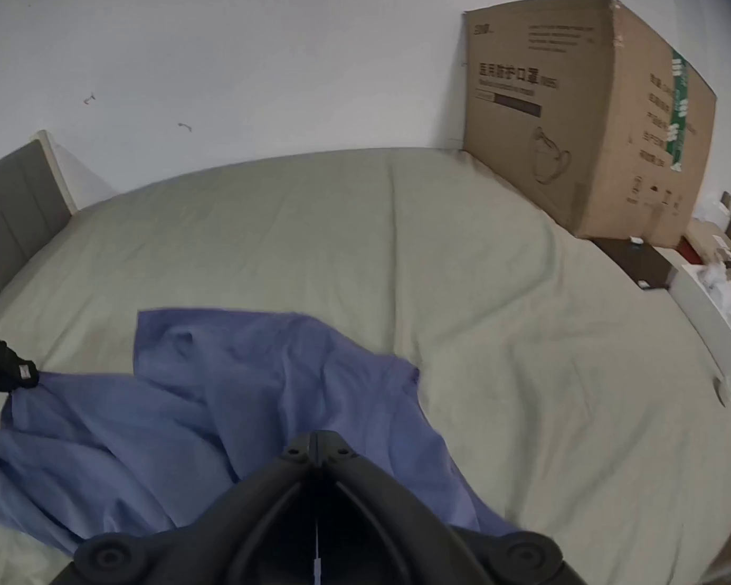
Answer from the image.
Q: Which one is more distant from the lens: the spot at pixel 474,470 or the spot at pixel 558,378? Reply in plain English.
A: That would be the spot at pixel 558,378.
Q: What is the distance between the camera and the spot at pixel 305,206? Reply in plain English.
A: The depth is 55.8 cm.
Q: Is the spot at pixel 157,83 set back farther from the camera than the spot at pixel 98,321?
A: Yes
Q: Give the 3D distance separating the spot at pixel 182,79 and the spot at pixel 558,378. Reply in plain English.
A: I get 112.2 cm.
